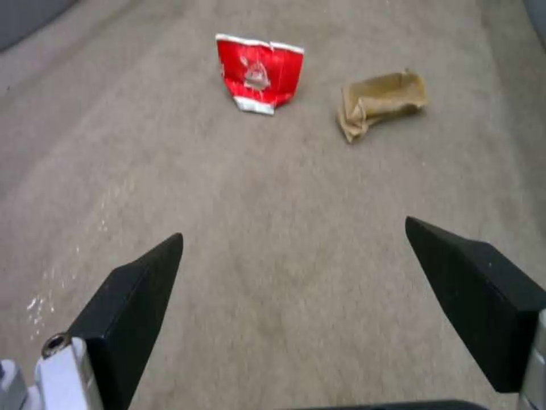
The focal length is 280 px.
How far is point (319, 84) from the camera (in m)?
0.593
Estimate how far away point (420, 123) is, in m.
0.527
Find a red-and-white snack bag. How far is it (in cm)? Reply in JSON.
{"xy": [258, 73], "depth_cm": 52.8}
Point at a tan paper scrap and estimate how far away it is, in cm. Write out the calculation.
Position in the image: (379, 101)
Endpoints: (337, 119), (422, 80)
Size in the image = √((422 - 337)² + (119 - 80)²) = 94 px
Physical size ≈ 17.1 cm
Depth = focal length × physical size / size in the image = 280 × 17.1 / 94 = 50.9 cm
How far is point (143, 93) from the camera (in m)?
0.570
